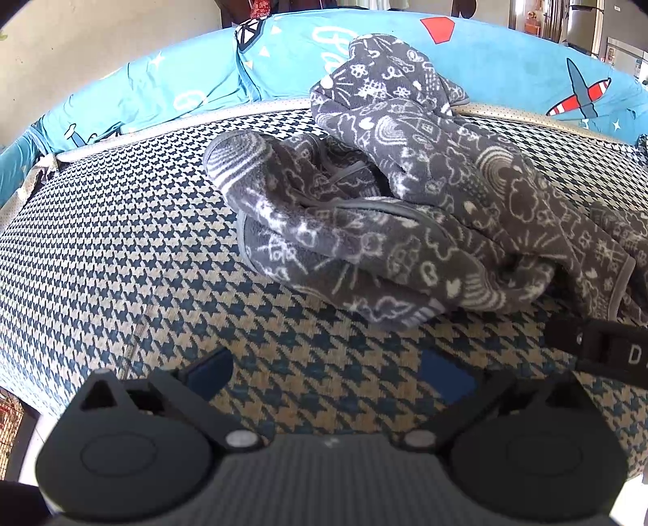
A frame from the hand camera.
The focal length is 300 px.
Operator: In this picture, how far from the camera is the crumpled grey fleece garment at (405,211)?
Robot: Roughly 0.186 m.
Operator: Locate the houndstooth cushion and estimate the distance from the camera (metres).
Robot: (114,243), 0.309 m
